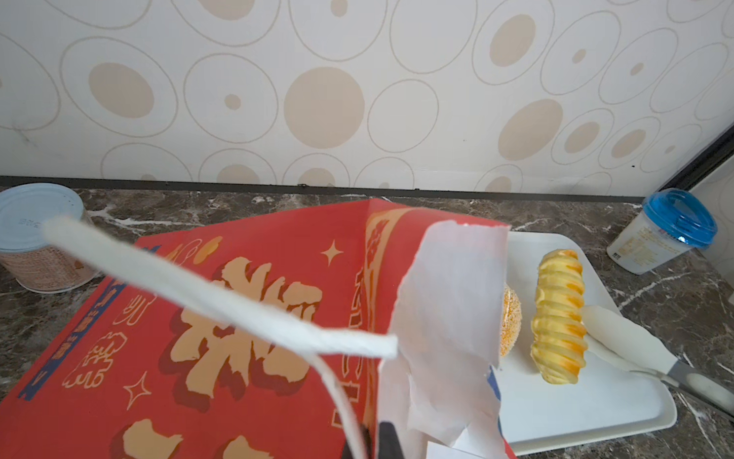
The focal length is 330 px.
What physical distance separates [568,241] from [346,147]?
0.378 m

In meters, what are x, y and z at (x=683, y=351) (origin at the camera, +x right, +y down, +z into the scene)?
(0.449, 0.163, 0.454)

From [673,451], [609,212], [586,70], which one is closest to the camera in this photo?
[673,451]

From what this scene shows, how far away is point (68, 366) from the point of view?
194 millimetres

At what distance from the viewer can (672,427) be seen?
14.76 inches

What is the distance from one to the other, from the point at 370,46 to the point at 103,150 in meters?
0.342

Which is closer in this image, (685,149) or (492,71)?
(492,71)

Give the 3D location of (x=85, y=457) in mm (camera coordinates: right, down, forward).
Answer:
(-130, 99, 147)

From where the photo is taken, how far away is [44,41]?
0.331 meters

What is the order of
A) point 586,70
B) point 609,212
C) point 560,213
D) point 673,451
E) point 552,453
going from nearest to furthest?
point 552,453 → point 673,451 → point 586,70 → point 560,213 → point 609,212

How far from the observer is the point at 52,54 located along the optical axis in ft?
1.112

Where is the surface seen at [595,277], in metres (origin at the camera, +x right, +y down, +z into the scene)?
(0.343, 0.069, 0.491)

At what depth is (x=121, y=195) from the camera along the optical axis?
403mm

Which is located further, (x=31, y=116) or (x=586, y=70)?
(x=586, y=70)

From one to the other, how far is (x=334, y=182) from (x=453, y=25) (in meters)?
0.249

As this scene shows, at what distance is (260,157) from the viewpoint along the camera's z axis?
0.467 m

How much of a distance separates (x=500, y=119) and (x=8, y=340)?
616 millimetres

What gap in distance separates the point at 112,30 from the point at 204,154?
0.471 ft

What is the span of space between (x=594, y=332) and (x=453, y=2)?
0.378 meters

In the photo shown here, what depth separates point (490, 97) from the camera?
1.599ft

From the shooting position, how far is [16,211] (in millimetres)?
293

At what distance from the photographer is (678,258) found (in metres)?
0.592

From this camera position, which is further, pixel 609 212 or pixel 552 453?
pixel 609 212
